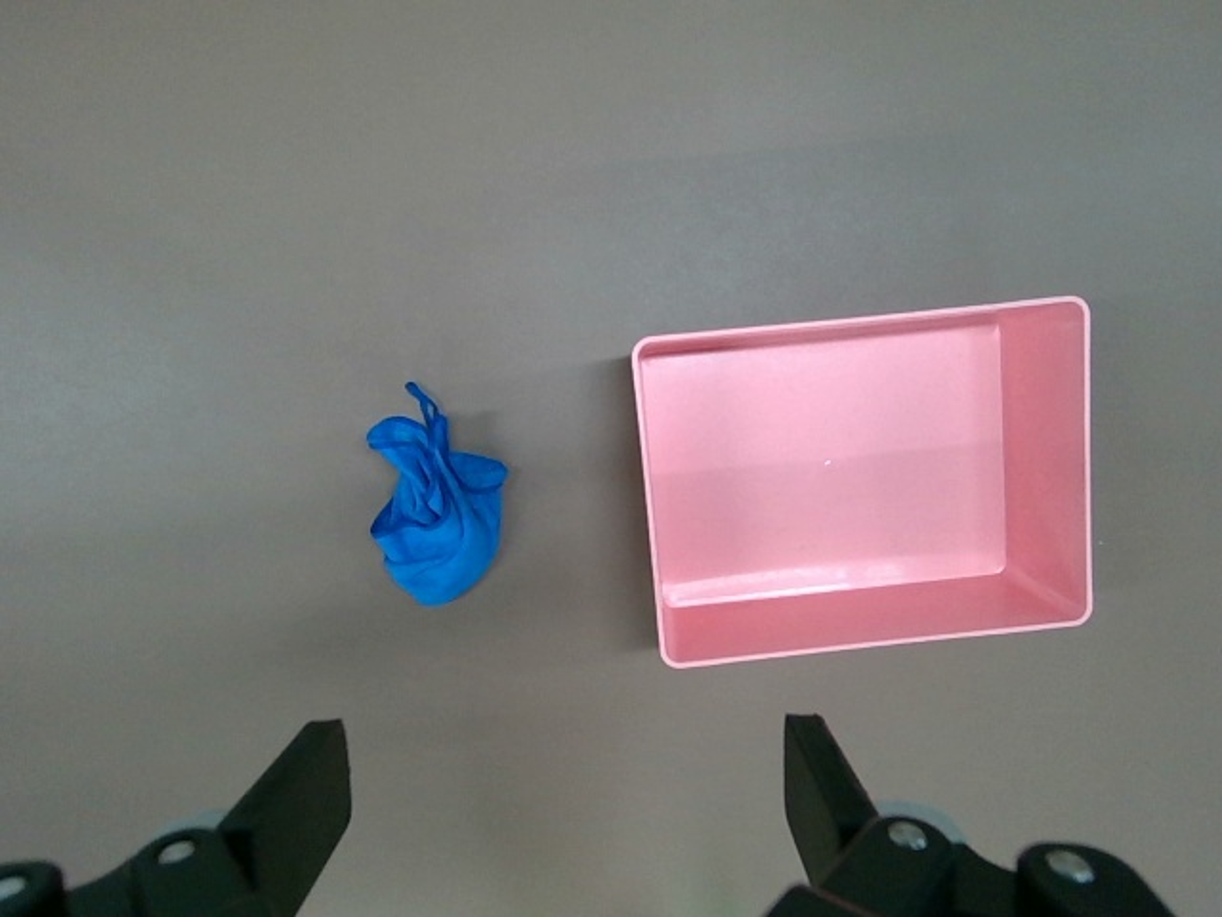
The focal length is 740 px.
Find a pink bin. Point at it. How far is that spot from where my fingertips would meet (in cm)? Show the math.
Where the fingertips would meet: at (566, 730), depth ≈ 16.4 cm
Pink bin: at (867, 482), depth ≈ 62.5 cm
Ahead = object depth - fingertip depth = 62.5 - 16.4 = 46.1 cm
Right of the fingertips ≈ 22.4 cm
Down from the fingertips ≈ -4.2 cm
Distance = sqrt(ahead^2 + right^2 + down^2) = sqrt(46.1^2 + 22.4^2 + (-4.2)^2) = 51.4 cm
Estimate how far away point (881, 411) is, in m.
0.62
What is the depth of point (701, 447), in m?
0.62
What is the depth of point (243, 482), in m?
0.62
